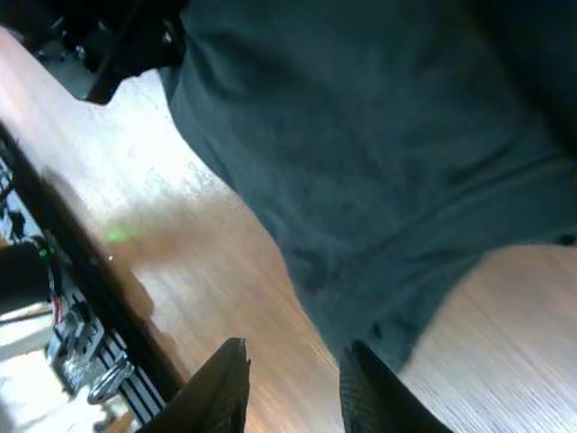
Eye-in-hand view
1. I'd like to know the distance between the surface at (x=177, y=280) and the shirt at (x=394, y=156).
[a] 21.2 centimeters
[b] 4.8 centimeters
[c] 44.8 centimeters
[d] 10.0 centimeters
[a] 21.2 centimeters
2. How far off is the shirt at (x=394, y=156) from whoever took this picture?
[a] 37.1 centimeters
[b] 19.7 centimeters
[b] 19.7 centimeters
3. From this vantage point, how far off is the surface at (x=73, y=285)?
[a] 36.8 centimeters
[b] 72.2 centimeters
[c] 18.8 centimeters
[a] 36.8 centimeters
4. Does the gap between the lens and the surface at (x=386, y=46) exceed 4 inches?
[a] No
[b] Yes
[b] Yes
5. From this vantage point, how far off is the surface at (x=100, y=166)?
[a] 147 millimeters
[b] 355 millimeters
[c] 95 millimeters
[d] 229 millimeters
[b] 355 millimeters
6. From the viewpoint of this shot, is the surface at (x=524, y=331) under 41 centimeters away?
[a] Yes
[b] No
[a] Yes
